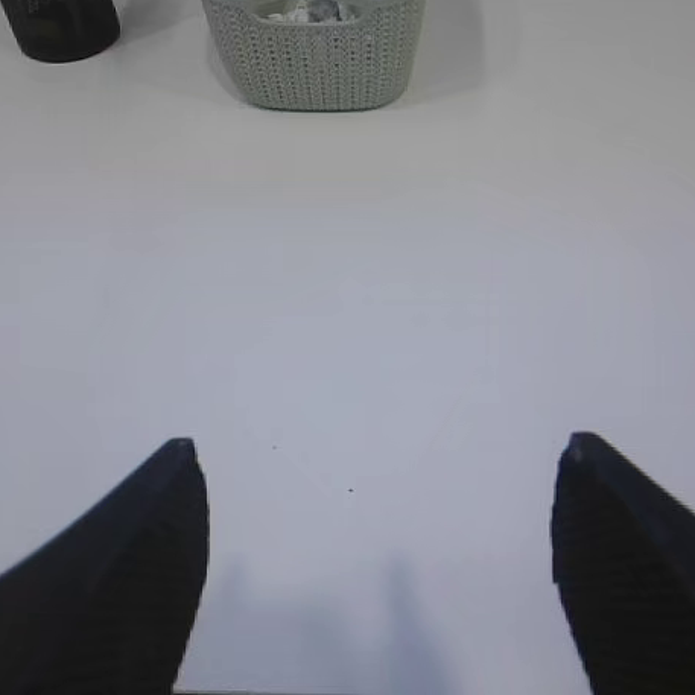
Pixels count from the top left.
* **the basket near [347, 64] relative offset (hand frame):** 1 centimetre to the left, 1 centimetre up, 42 centimetres forward.
